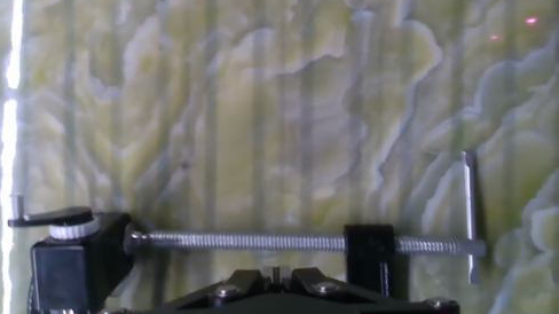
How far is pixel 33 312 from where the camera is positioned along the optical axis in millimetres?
402

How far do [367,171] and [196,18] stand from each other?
0.189m

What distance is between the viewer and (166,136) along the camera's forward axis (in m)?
0.435

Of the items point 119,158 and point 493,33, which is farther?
point 119,158

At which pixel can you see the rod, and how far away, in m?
(294, 241), 0.419 m

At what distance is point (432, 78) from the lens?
1.361 ft

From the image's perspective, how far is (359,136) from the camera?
16.63 inches

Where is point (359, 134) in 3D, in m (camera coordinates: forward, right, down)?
(0.422, 0.065, -0.018)

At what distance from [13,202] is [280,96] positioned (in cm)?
23.6

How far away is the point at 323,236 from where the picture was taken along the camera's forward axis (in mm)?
418

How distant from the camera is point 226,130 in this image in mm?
431

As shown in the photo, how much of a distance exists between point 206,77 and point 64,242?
0.167 meters

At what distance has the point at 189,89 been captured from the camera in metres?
0.430

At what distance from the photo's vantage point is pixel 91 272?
0.353 meters

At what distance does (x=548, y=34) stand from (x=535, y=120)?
6.9 centimetres

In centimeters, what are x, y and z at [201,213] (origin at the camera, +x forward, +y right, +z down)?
(43.7, -6.6, 4.7)
